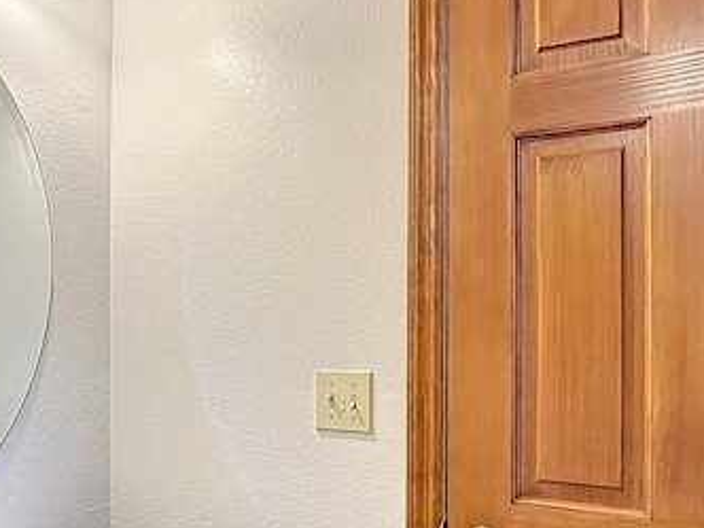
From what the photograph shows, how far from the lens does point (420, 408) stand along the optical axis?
3.66ft

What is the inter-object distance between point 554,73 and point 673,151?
21 cm

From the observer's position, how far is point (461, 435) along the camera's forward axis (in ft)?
3.59

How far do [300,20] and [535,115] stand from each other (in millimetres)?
484

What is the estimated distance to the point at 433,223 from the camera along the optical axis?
44.8 inches

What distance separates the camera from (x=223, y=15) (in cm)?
140

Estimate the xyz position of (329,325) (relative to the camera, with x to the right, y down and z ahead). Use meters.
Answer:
(-0.04, 0.11, 1.24)

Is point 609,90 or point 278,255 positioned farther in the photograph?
point 278,255

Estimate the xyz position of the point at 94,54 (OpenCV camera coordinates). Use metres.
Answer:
(-0.53, -0.43, 1.49)

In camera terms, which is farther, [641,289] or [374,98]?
[374,98]

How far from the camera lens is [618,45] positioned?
1.04 m

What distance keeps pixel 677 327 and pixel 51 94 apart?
1.19 metres

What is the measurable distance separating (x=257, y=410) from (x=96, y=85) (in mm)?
756

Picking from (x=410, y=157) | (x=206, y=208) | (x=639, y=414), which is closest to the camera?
(x=639, y=414)

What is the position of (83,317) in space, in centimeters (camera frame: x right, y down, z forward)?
(-55, 11, 143)

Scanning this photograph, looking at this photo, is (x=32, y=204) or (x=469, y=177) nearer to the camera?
(x=469, y=177)

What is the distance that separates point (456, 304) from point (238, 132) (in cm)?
55

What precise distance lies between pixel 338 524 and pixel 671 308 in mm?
658

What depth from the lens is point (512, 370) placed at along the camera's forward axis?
1063 millimetres

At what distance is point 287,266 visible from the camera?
1290mm

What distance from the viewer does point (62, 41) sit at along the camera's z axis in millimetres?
1423

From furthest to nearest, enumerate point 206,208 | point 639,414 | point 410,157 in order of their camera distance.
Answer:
point 206,208
point 410,157
point 639,414

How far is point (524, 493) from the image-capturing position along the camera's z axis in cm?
104
